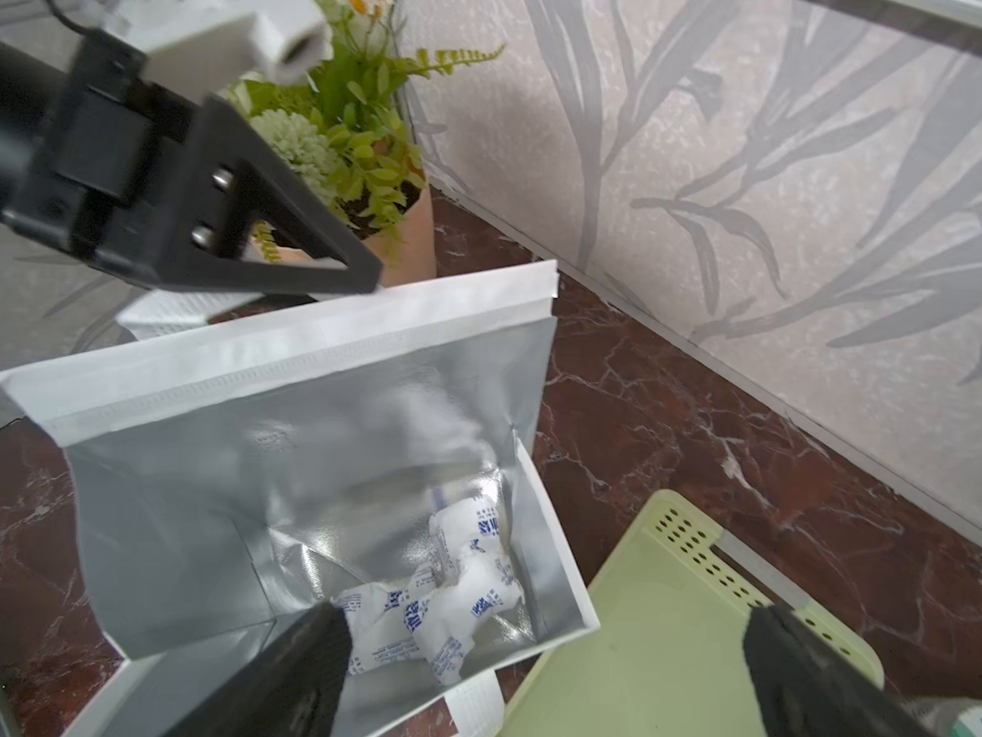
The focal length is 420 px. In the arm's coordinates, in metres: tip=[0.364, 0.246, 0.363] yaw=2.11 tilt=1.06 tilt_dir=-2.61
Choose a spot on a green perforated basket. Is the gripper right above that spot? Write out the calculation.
Green perforated basket: at (649, 686)
Going straight down, the gripper lands at: (543, 670)
Offset right in the image ≈ 0.097 m
Offset up in the image ≈ -0.011 m
Image right, in the arm's axes = (cos(yaw), sin(yaw)) = (cos(2.11), sin(2.11)) = (-0.513, 0.858)
Image up, in the arm's axes = (-sin(yaw), cos(yaw)) = (-0.858, -0.513)
Move = offset right × image right + offset up × image up = 0.097 × (-0.513, 0.858) + (-0.011) × (-0.858, -0.513) = (-0.040, 0.089) m
Goal = tip + move = (0.364, 0.246) + (-0.040, 0.089) = (0.324, 0.335) m
Length of the move = √((-0.040)² + 0.089²) = 0.098 m
Lined up (within 0.02 m)? 0.098 ≥ 0.02, so no
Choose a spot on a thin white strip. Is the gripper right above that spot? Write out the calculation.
Thin white strip: at (93, 393)
Going straight down, the gripper lands at: (543, 670)
Offset right in the image ≈ -0.184 m
Offset up in the image ≈ 0.078 m
Image right, in the arm's axes = (cos(yaw), sin(yaw)) = (cos(2.11), sin(2.11)) = (-0.513, 0.858)
Image up, in the arm's axes = (-sin(yaw), cos(yaw)) = (-0.858, -0.513)
Move = offset right × image right + offset up × image up = -0.184 × (-0.513, 0.858) + 0.078 × (-0.858, -0.513) = (0.027, -0.198) m
Goal = tip + move = (0.364, 0.246) + (0.027, -0.198) = (0.391, 0.048) m
Length of the move = √(0.027² + (-0.198)²) = 0.200 m
Lined up (within 0.02 m)? 0.200 ≥ 0.02, so no
